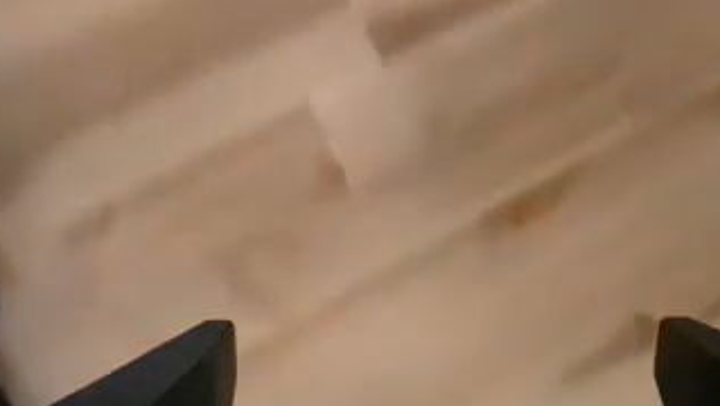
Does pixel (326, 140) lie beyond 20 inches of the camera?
No.

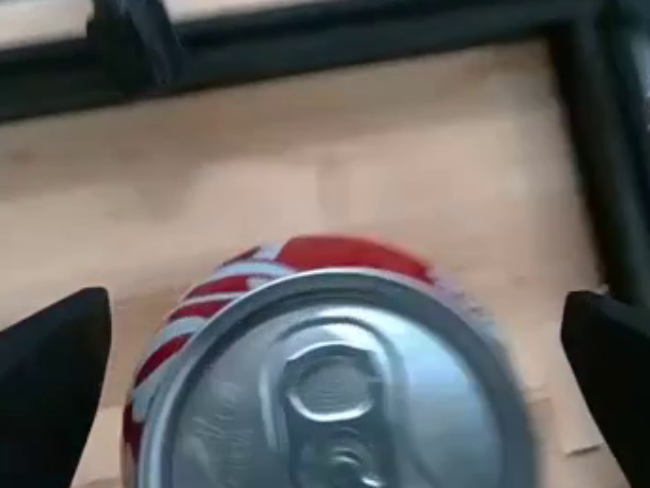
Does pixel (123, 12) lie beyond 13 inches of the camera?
No.

